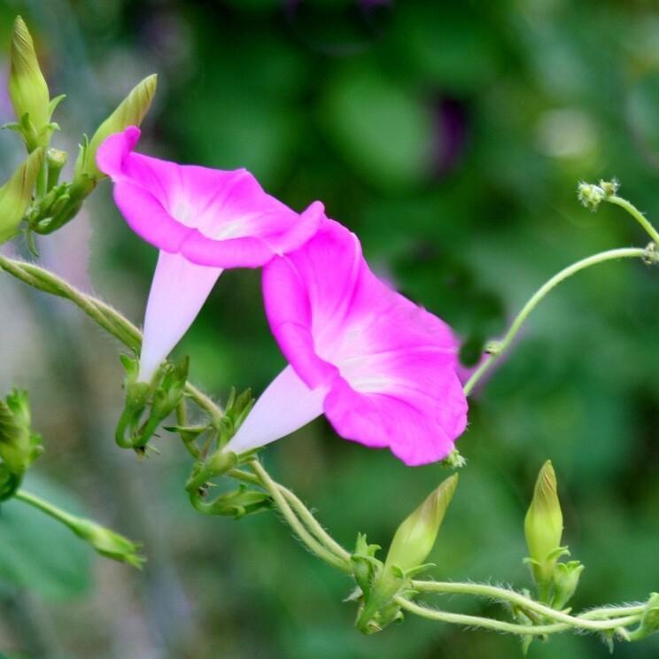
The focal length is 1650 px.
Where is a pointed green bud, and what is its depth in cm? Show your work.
Position in the image: (27, 89)
Edge pixels: (17, 16), (37, 147)
Size in pixels = √((37 − 17)² + (147 − 16)²) = 133 px
Real size ≈ 3.5 cm
Distance from the camera = focal length × real size ÷ size in pixels = 1650 × 3.5 ÷ 133 = 43.4 cm
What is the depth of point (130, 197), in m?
0.403
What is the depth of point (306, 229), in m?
0.419
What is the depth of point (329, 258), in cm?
43.2
